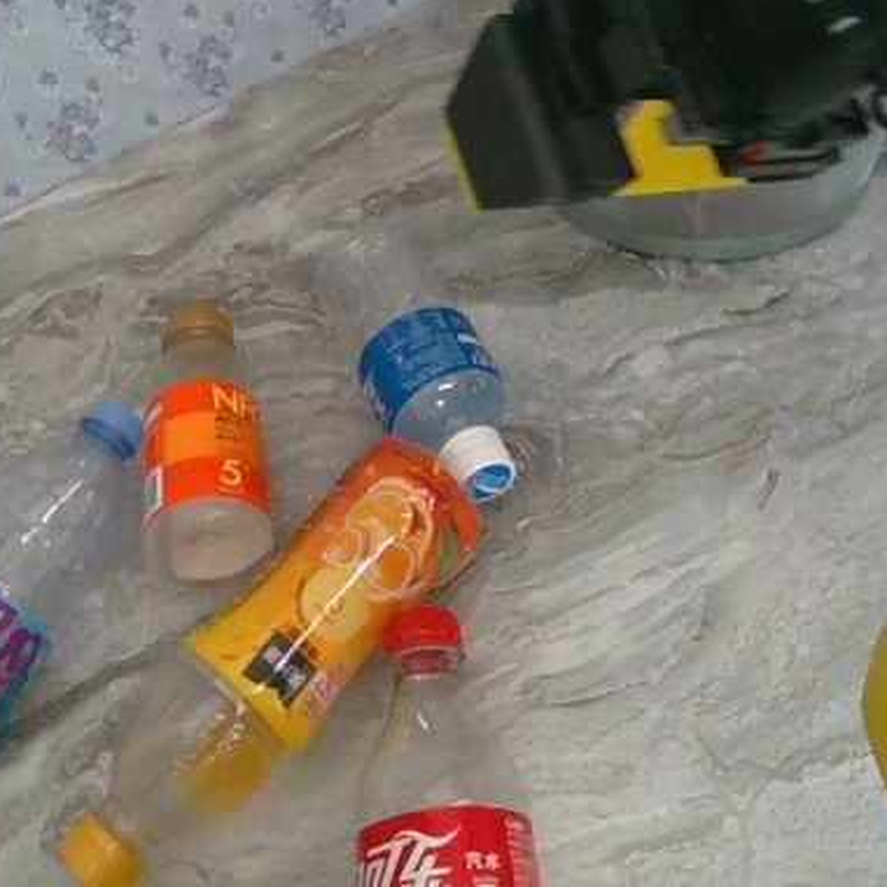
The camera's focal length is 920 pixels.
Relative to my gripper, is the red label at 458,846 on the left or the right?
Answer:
right
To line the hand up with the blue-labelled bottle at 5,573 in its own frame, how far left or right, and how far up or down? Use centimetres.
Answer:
left by 16.8 centimetres / down by 18.7 centimetres
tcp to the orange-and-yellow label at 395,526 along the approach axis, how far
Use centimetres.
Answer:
23.4 centimetres
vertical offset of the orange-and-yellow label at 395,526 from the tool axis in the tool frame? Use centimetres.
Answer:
down by 16.3 centimetres
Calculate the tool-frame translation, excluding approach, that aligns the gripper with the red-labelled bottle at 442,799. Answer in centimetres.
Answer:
right by 1.3 centimetres / down by 20.2 centimetres
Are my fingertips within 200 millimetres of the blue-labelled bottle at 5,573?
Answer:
no
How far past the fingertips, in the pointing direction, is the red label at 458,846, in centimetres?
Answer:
12.1 centimetres
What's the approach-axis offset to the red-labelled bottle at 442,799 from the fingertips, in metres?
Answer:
0.139 metres
